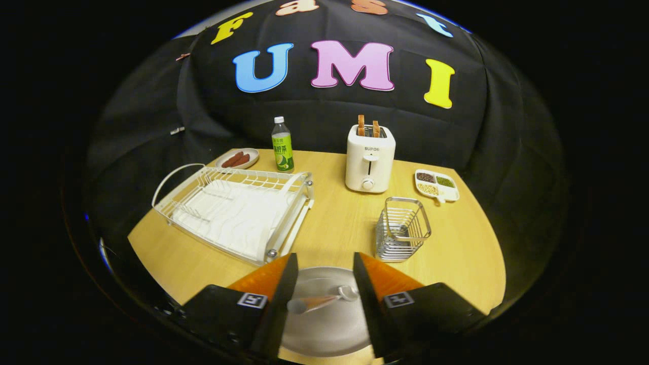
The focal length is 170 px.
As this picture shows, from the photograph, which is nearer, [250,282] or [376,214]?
[250,282]

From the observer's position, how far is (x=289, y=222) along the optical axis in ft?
1.157

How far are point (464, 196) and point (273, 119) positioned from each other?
85.8 centimetres

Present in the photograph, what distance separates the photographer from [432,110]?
561 mm

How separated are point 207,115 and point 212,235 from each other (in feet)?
2.694

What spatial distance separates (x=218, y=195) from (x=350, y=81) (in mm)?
674

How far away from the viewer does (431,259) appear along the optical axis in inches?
10.51

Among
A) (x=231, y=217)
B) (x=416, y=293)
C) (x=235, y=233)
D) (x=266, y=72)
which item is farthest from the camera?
(x=266, y=72)

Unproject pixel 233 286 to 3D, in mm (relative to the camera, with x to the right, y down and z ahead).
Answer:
(-61, 72, 75)

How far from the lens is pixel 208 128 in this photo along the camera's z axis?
2.346 feet

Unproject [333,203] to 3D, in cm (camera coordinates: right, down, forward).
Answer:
(1.3, 4.2, 43.6)

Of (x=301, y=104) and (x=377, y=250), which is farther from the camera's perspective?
(x=301, y=104)

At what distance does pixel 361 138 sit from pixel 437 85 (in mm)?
562

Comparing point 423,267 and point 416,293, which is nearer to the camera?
point 416,293

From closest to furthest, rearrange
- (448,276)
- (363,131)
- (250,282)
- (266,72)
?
(250,282), (448,276), (363,131), (266,72)

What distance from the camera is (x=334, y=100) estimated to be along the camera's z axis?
58.8cm

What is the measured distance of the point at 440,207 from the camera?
39.9 cm

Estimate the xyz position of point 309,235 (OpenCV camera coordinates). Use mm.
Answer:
(-42, 117, 347)

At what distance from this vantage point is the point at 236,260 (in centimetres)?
28.2

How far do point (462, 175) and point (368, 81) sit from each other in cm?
81.8

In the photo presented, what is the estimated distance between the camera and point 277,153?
495mm

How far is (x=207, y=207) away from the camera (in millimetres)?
394

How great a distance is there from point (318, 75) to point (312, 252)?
2.297ft
